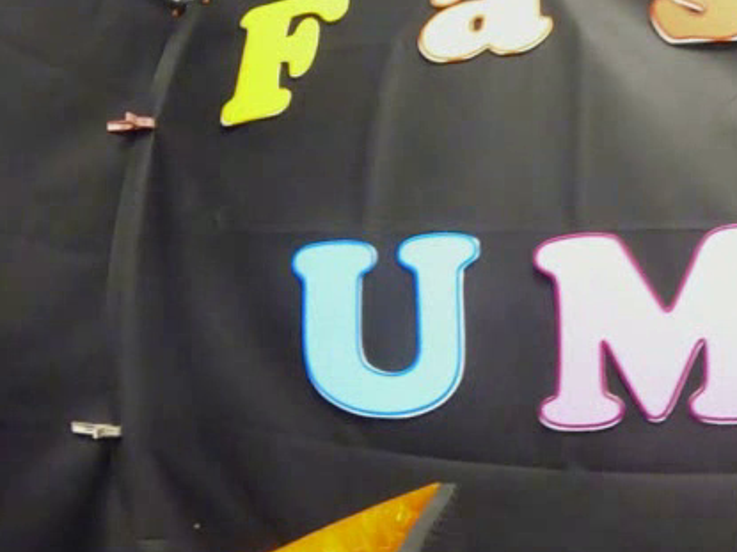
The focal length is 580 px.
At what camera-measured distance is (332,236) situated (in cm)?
98.8

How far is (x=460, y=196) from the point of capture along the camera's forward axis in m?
0.882

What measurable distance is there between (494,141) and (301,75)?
0.467 meters

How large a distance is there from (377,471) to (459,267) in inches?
15.47

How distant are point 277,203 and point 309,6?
508 mm

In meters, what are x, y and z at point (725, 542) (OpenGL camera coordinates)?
(0.442, -0.441, -0.613)

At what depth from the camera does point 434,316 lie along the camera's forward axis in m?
0.873

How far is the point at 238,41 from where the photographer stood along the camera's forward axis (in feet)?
4.064

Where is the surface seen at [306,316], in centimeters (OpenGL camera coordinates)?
(-10.9, -7.8, -99.1)

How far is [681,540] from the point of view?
64.5 centimetres

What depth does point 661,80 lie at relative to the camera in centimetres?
74.4

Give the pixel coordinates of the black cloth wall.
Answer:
(610, 148)

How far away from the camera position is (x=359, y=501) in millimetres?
898

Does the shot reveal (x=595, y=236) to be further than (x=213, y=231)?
No

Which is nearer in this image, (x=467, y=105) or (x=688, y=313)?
(x=688, y=313)

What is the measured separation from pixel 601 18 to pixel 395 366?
0.722m

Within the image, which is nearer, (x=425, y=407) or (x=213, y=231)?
(x=425, y=407)

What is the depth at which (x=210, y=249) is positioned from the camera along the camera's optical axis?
3.726 feet
